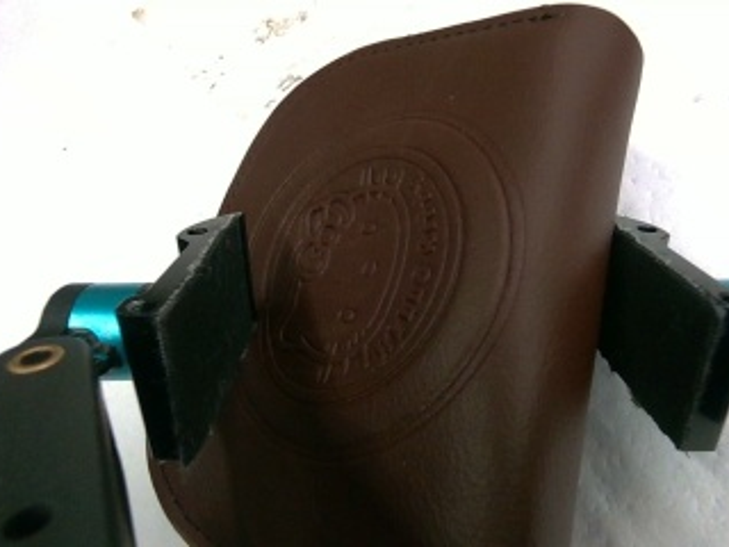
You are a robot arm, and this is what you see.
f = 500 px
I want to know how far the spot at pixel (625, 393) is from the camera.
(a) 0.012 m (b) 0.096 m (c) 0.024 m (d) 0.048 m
(b) 0.096 m
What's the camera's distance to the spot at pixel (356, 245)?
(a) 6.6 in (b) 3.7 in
(b) 3.7 in
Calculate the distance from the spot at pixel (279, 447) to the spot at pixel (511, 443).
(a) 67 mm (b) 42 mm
(b) 42 mm
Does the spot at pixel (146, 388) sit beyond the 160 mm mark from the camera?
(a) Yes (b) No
(b) No
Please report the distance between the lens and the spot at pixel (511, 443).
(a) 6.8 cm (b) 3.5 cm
(a) 6.8 cm
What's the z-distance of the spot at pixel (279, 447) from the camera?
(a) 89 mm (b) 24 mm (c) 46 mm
(a) 89 mm
